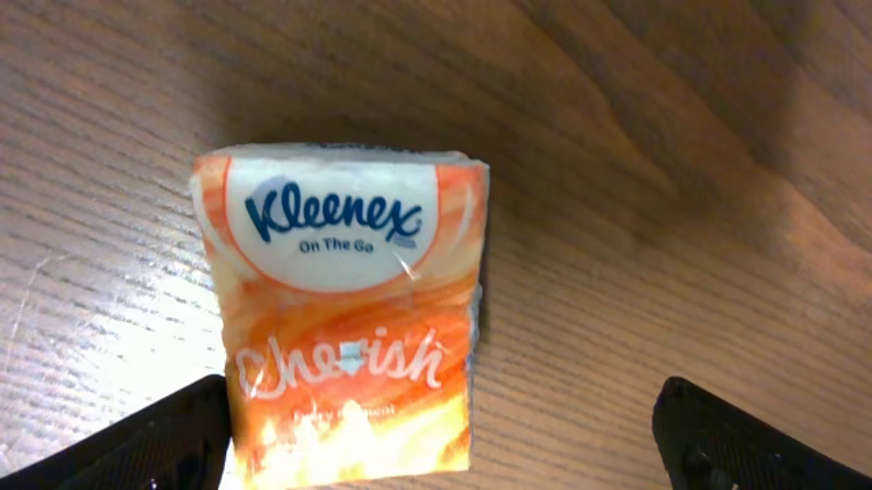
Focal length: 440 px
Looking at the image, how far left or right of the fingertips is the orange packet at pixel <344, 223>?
0.015 m to the left
